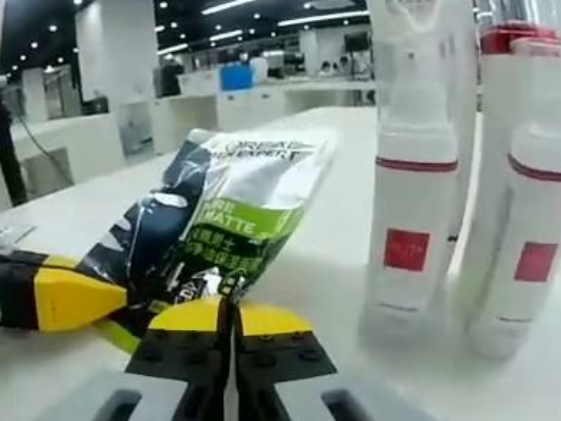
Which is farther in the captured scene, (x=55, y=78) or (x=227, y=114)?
(x=55, y=78)

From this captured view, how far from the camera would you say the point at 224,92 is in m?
2.66

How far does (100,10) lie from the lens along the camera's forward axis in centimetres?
305.9

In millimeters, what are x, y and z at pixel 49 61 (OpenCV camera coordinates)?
(-3959, -2520, 3700)

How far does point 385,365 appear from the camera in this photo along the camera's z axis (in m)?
0.12

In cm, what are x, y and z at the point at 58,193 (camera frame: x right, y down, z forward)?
(-29.0, -1.3, 32.6)

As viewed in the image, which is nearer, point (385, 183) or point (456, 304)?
point (385, 183)

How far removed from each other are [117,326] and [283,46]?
493.7 centimetres

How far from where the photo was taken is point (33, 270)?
10.3 centimetres

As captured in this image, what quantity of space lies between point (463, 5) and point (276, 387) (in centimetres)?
15.0

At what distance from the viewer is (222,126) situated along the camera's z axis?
277.6 cm

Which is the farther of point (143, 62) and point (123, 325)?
point (143, 62)

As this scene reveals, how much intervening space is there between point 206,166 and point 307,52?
4.84 metres

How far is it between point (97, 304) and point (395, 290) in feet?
0.41

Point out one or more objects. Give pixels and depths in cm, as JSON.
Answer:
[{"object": "upright bottles", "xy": [469, 147], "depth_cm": 11.2}]

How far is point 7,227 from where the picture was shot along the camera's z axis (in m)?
0.23

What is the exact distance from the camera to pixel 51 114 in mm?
3835

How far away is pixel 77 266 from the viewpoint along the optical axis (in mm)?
125
